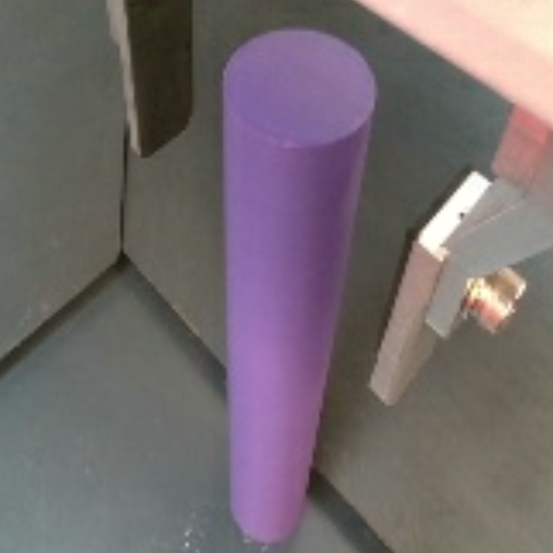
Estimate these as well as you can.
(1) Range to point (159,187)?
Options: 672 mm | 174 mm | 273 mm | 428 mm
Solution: 273 mm
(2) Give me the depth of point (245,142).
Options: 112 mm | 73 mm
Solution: 112 mm
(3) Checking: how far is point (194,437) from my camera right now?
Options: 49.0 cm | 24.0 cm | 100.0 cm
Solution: 24.0 cm
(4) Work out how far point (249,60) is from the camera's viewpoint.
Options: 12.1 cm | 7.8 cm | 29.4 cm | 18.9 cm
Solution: 12.1 cm
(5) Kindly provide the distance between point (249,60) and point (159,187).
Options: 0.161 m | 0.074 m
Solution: 0.161 m
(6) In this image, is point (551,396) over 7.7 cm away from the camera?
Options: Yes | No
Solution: Yes
